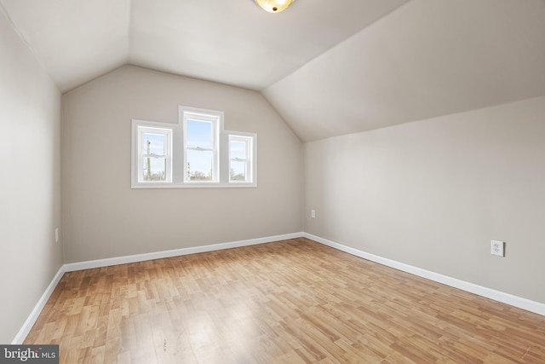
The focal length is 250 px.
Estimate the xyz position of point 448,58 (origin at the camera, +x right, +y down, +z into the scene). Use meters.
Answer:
(1.58, -1.11, 2.26)

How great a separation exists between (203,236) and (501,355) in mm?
3429

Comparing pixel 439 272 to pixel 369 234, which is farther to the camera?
pixel 369 234

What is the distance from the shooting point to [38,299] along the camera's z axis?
2139mm

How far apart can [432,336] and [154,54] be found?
394cm

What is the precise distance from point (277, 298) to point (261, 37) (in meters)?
2.66

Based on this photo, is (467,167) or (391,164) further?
(391,164)

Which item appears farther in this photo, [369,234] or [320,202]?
[320,202]

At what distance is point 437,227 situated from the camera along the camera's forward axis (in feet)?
9.34

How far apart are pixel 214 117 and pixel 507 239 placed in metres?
3.89

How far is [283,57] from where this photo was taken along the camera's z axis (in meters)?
3.11

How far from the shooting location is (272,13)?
2270mm

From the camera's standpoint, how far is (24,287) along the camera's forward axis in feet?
5.99

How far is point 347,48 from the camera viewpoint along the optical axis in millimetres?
2707

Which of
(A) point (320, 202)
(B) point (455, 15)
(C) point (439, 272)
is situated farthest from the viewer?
(A) point (320, 202)

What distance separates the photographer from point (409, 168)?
3.14 meters

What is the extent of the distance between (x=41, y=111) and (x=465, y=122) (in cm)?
406

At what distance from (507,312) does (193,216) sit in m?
3.68

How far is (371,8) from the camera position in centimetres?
214

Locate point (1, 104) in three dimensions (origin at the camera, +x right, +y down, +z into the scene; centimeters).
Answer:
(-160, -46, 148)

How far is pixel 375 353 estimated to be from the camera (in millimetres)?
1644

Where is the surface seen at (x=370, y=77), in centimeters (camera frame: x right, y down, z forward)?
(111, -119, 286)

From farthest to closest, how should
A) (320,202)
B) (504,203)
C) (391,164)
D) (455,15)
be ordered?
(320,202), (391,164), (504,203), (455,15)
